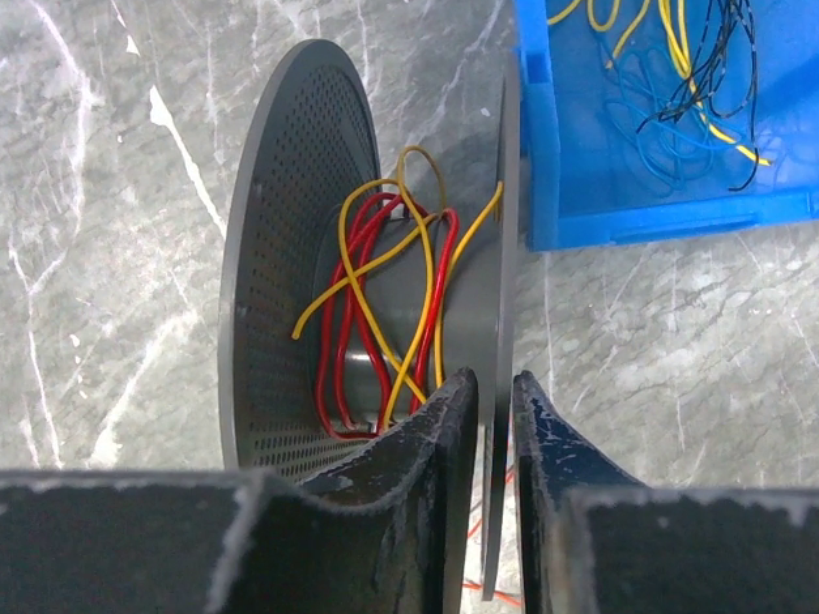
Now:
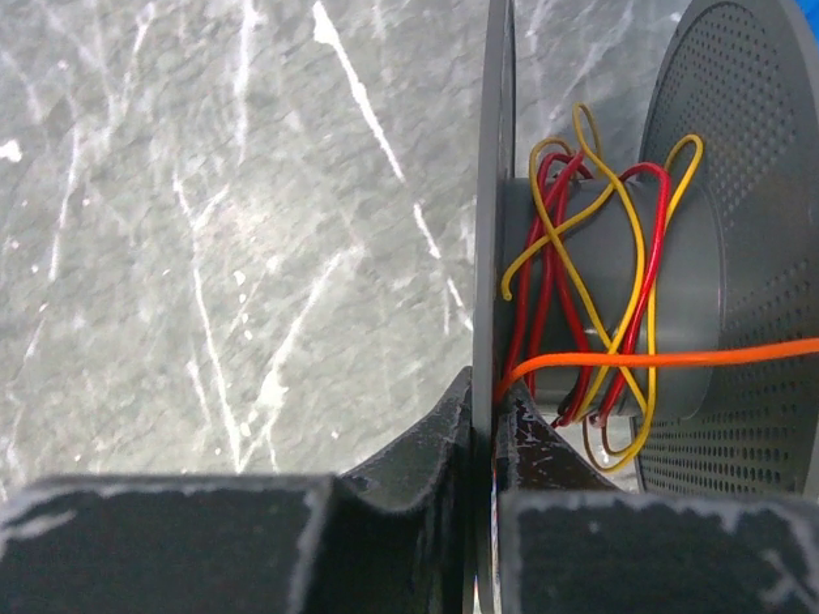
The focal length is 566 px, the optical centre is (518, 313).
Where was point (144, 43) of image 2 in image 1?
out of view
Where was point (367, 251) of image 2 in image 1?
[200, 317]
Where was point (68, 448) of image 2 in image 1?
out of view
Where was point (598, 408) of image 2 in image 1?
hidden
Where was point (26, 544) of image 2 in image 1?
on the gripper
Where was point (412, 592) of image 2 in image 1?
on the gripper
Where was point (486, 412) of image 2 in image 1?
on the gripper
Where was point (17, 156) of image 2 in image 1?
out of view
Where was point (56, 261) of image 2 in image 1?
out of view
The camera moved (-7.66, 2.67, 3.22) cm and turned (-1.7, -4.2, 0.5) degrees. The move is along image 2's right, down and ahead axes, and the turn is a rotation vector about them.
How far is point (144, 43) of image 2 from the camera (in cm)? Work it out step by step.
In image 1: out of view, so can't triangulate
Depth: about 28.8 cm
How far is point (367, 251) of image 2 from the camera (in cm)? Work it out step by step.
In image 1: (200, 317)
Lens distortion: small
Corrected for the turn = (200, 317) rotated by (1.7, 4.2, -0.5) degrees = (252, 303)
Disparity in x = 252 - 367 = -115 px
Pixels from centre = 252 - 518 = -266 px
Depth = (focal length * move right - pixels from centre * move ahead) / disparity = (566 * (-7.66) - (-266) * 3.22) / (-115) = (-4335.56 - (-856.52)) / (-115) = -3479.04 / (-115) = 30.3 cm
